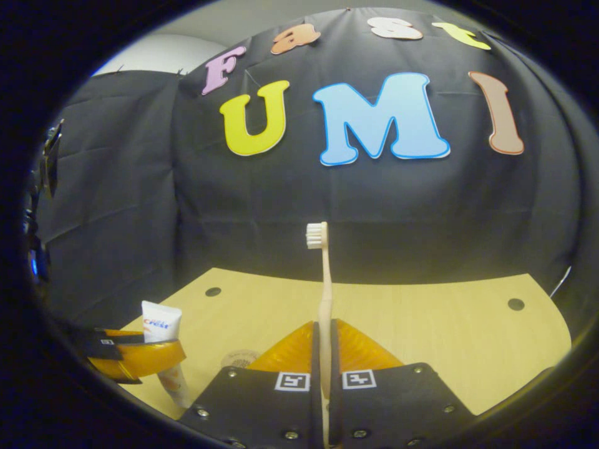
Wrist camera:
Could you estimate how far the surface at (303, 255) is from the camera? Report lengths in mm. A rough figure will do. Reply in plain English.
The camera is 639 millimeters from the surface at (303, 255).

How far apart, point to point, are the surface at (190, 277) and the surface at (303, 255)? Report lengths in mm. A rough figure will do. Reply in plain English.
Estimated: 721 millimeters.

Which of these is closer to the viewer: the surface at (427, 254) or the surface at (190, 277)? Reply in plain English.
It's the surface at (427, 254).

By how much does the camera's distance to the surface at (226, 248) exceed its distance to the surface at (488, 279)? Report lengths in mm. A rough figure will do. Reply in plain English.
Something like 457 millimeters.

I'd like to know which is nearer the camera: the surface at (211, 255) or the surface at (189, 345). Reply in plain English.
The surface at (189, 345) is closer.

distance from the surface at (189, 345) to the surface at (488, 279)? Report lengths in mm. A rough figure will do. Reply in plain English.
Just about 753 millimeters.

